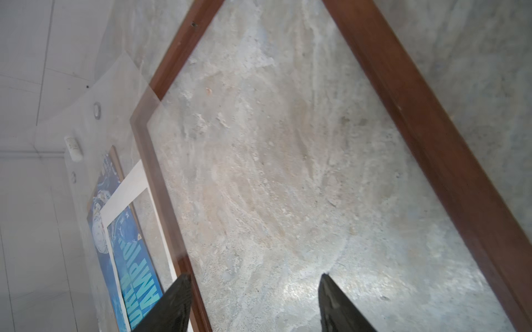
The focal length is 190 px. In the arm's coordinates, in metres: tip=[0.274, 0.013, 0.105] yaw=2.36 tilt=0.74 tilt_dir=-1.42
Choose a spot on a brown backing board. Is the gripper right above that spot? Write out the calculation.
Brown backing board: at (466, 184)
Spot straight below the gripper: (315, 232)
Error right in the image ≈ 0.091 m
Error up in the image ≈ 0.046 m
Image right, in the arm's axes = (cos(yaw), sin(yaw)) = (cos(2.36), sin(2.36)) = (-0.710, 0.704)
Image up, in the arm's axes = (-sin(yaw), cos(yaw)) = (-0.704, -0.710)
Move = error right × image right + error up × image up = 0.091 × (-0.710, 0.704) + 0.046 × (-0.704, -0.710) = (-0.097, 0.031) m
Goal = tip + move = (0.274, 0.013) + (-0.097, 0.031) = (0.177, 0.044) m
Length of the move = √((-0.097)² + 0.031²) = 0.102 m
Lined up (within 0.02 m)? 0.102 ≥ 0.02, so no
